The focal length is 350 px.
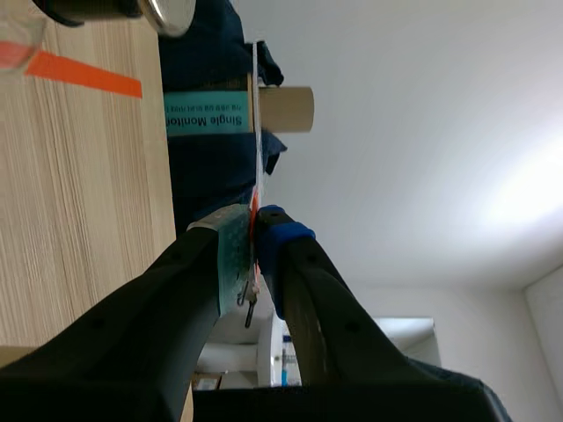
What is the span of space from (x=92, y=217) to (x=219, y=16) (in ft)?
1.292

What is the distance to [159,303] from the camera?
7.0 centimetres

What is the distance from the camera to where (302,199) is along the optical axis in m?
1.533

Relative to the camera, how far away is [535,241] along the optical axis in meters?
1.726

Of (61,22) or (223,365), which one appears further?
(223,365)

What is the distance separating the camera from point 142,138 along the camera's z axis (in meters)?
0.399

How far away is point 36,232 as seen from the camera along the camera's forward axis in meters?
0.243

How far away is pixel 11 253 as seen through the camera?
0.730ft

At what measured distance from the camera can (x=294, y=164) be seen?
133.0 cm

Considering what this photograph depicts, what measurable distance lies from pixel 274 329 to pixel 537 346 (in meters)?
1.697

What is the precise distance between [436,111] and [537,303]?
1841 mm

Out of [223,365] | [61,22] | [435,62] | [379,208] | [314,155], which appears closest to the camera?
[61,22]

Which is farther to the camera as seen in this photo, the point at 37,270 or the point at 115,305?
the point at 37,270

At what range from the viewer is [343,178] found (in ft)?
4.567

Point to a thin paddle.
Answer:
(256, 105)

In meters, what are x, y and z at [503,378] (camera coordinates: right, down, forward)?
(1.364, 1.069, 2.134)

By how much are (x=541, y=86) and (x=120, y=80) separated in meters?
1.107

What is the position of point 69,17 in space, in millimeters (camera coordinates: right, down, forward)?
(-68, -60, 105)
